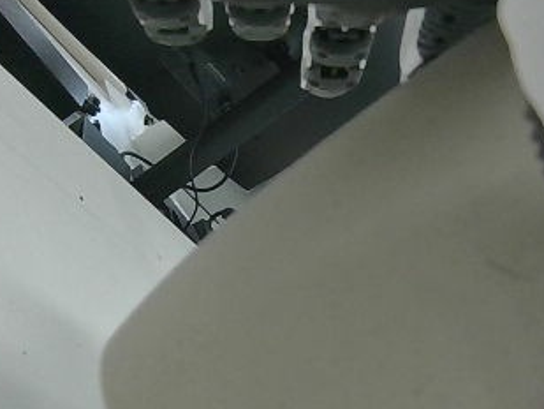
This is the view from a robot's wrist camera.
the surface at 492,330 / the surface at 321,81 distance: 3.4 inches
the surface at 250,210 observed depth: 5.1 inches
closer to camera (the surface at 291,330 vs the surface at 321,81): the surface at 291,330
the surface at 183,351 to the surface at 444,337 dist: 1.6 inches
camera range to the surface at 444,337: 4.4 inches
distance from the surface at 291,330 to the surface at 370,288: 0.5 inches
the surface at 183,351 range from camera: 4.9 inches
